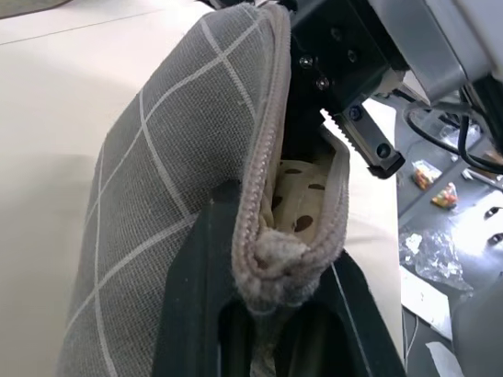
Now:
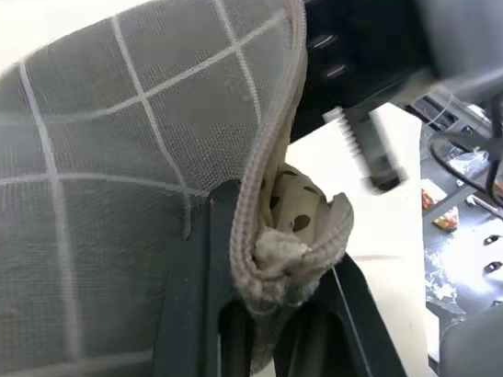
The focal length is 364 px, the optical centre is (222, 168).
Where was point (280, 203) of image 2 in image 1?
on the gripper
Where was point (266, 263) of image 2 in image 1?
on the gripper
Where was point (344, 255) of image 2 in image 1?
on the gripper
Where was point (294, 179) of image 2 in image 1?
on the gripper
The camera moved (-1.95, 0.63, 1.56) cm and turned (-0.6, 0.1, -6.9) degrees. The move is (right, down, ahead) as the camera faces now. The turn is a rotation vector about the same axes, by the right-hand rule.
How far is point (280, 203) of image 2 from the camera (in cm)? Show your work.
In image 1: it moves with the camera, so can't triangulate
Estimated depth: about 7.3 cm
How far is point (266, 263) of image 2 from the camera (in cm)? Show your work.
In image 1: it moves with the camera, so can't triangulate
Estimated depth: about 6.0 cm
